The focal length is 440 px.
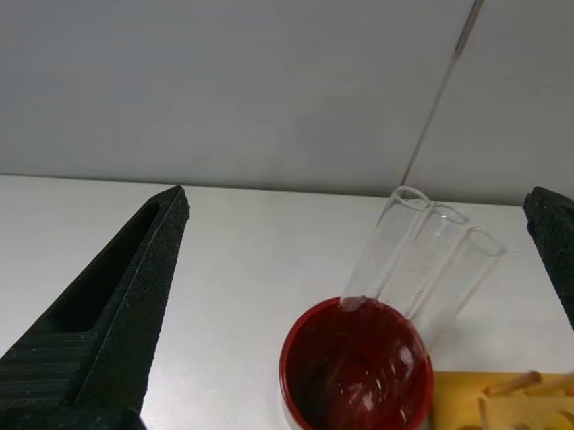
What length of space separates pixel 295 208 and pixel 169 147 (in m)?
0.117

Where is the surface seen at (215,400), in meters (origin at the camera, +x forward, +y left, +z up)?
(0.303, 0.048, -0.128)

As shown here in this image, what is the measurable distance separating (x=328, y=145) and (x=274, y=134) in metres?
0.043

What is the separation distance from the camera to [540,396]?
22.6 centimetres

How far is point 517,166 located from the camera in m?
0.352

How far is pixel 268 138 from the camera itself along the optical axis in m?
0.344

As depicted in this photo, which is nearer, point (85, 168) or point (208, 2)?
point (208, 2)

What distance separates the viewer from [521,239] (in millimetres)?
372

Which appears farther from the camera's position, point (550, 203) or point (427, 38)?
point (427, 38)

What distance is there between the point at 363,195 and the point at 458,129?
0.360 feet

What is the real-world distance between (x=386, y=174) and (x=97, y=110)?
23.3 centimetres

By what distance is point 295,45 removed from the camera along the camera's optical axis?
0.270 meters

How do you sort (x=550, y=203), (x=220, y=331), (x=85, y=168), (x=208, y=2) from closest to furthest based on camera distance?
(x=550, y=203)
(x=208, y=2)
(x=220, y=331)
(x=85, y=168)

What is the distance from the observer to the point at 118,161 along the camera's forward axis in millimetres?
377

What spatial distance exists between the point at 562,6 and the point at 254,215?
265 millimetres

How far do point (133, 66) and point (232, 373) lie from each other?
21.9 cm

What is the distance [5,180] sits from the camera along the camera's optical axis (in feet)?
1.301

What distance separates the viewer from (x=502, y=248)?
0.356 meters

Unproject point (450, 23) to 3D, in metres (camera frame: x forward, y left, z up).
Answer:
(0.250, -0.097, 0.113)

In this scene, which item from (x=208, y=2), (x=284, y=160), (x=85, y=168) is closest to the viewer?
(x=208, y=2)

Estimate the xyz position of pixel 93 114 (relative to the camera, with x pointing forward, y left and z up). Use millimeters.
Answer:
(331, 142, 74)

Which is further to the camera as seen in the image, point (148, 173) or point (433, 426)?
point (148, 173)

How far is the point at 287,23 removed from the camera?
0.258 m
